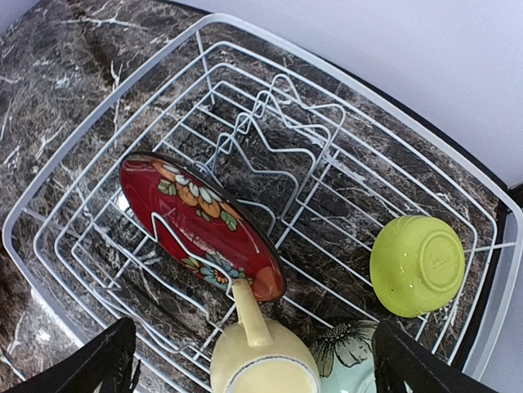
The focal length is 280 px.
Input: Moving the lime-green bowl at pixel [417, 255] which way, right or left, would make it more off-centre in the picture?
a: left
b: right
Output: b
Input: Placing a thin print of this photo face down on a lightbox and looking down through the paper, which side would the lime-green bowl at pixel [417, 255] appear on: right or left?
a: left
b: right
Output: a
